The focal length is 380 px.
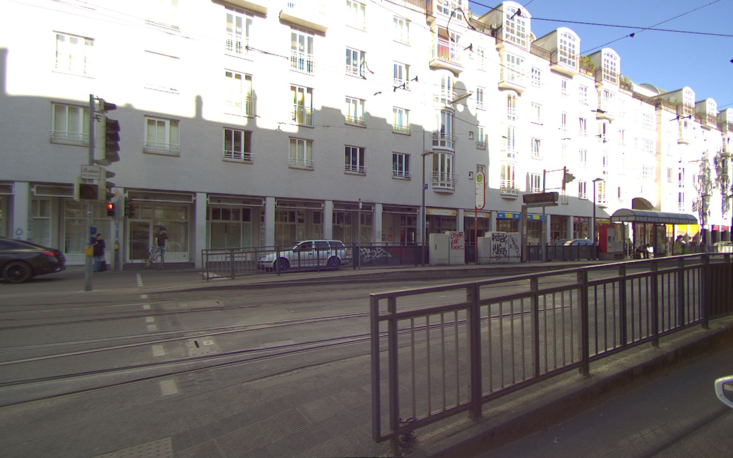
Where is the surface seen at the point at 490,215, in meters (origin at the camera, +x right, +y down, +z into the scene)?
(9.04, -1.18, 27.95)

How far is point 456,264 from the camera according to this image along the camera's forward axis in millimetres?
13917

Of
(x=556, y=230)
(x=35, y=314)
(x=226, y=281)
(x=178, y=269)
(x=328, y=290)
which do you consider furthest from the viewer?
(x=556, y=230)

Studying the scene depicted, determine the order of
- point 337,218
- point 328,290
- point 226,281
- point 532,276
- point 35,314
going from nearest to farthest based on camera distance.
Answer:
point 35,314 < point 328,290 < point 226,281 < point 532,276 < point 337,218

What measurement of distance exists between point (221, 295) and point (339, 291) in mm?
2935

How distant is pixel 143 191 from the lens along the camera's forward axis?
1906 cm

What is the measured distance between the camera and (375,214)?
22760 millimetres

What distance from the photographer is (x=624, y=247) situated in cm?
2363

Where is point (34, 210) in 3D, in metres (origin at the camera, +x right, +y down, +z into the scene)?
(-15.45, -0.97, 17.37)

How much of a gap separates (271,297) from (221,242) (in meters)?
13.6

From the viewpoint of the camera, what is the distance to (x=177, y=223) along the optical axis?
66.3 ft

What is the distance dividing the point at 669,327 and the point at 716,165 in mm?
63498

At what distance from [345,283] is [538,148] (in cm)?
2579

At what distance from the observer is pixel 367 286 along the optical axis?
10888mm

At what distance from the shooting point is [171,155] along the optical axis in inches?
673

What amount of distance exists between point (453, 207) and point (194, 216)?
16.6m

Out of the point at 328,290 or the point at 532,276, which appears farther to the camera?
the point at 532,276

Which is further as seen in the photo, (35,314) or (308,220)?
(308,220)

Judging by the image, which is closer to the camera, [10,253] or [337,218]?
[10,253]

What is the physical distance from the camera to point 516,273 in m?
14.4

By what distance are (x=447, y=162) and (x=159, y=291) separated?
20083 mm

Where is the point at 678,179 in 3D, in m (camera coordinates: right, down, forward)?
(36.23, -5.89, 44.00)

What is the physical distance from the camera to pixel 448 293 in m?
9.51
